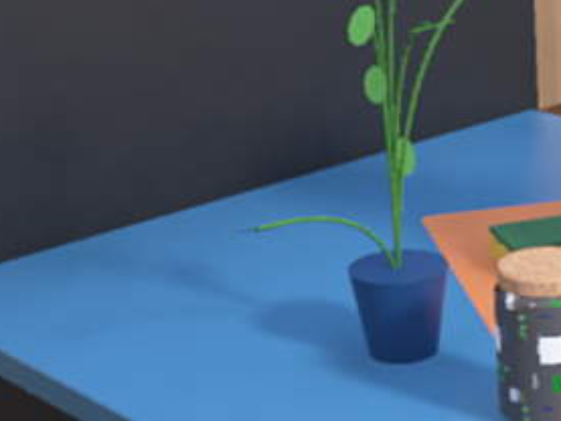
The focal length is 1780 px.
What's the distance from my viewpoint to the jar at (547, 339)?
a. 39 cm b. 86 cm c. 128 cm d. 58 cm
c.
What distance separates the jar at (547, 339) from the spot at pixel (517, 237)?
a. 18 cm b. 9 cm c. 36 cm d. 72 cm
c.
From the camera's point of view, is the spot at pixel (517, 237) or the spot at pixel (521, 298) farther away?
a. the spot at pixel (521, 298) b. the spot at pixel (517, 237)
b.
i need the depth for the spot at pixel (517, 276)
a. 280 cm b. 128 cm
b.
